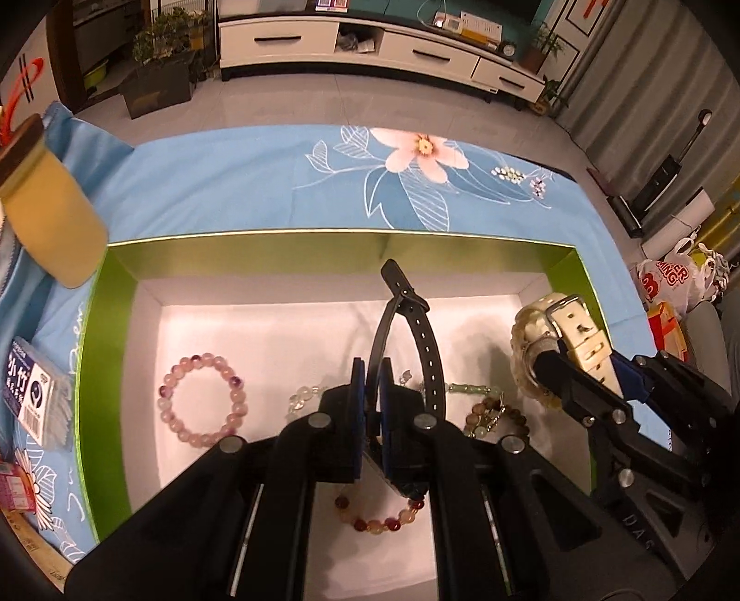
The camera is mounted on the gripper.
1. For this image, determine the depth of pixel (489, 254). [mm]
149 mm
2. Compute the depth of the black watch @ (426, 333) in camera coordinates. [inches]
5.0 in
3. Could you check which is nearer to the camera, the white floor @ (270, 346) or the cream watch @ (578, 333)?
The cream watch
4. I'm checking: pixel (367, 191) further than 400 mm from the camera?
Nope
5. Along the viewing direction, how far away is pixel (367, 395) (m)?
0.110 m
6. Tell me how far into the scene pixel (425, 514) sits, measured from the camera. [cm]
13.0 cm
